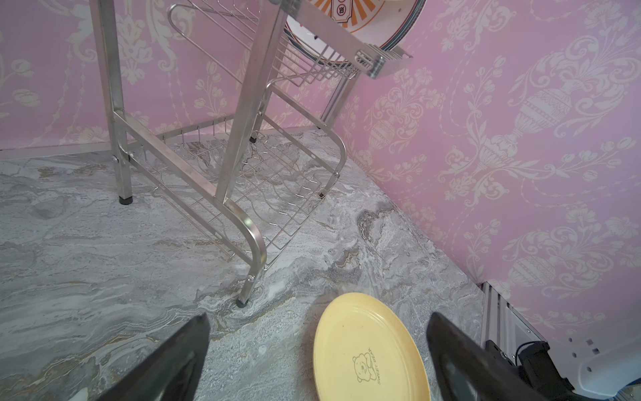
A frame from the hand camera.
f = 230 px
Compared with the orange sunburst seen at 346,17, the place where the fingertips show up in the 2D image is lower.
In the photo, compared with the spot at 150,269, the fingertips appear lower.
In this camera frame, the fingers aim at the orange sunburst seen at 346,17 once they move up.
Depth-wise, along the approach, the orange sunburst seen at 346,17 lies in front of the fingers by 317mm.
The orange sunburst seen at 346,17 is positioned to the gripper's right.
